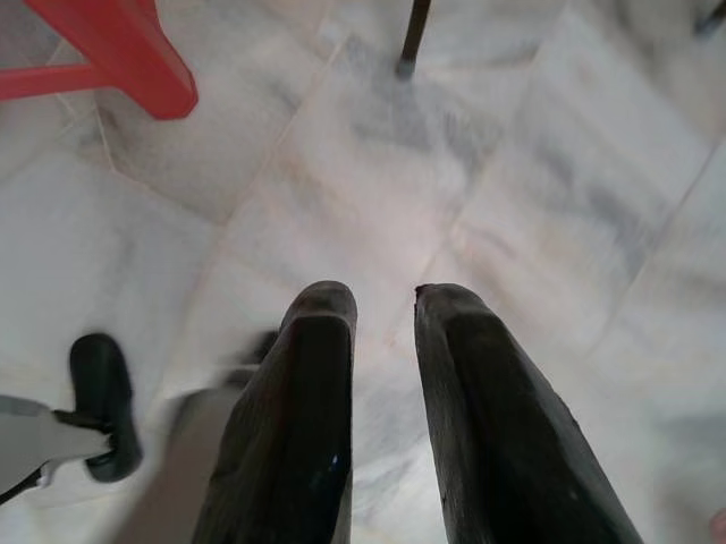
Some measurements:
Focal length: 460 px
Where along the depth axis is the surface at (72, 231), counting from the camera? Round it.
24 inches
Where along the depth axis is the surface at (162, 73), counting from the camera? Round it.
21 inches
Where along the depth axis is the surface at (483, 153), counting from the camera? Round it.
27 inches
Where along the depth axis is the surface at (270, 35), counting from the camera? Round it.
25 inches
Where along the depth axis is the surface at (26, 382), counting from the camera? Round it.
24 inches
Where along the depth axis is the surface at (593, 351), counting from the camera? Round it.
27 inches
